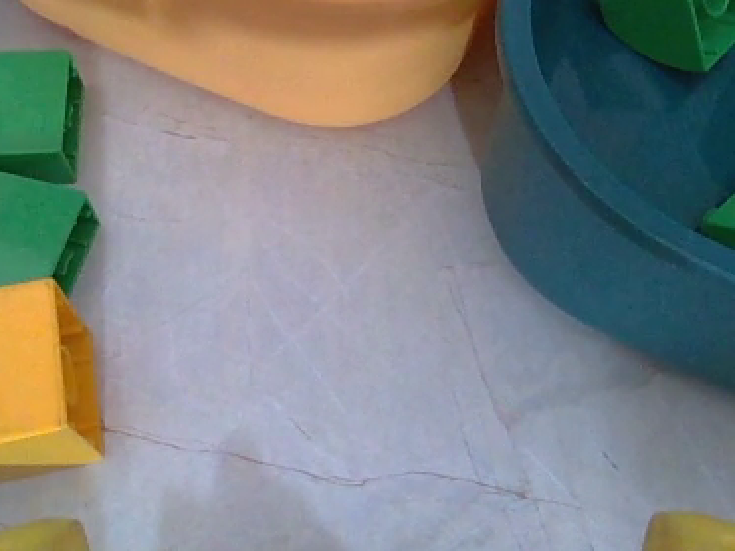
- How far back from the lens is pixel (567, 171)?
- 5.2 inches
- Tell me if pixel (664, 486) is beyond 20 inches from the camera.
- no
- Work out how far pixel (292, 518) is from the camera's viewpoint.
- 6.7 inches
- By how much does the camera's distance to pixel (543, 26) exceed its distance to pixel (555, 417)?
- 1.1 inches
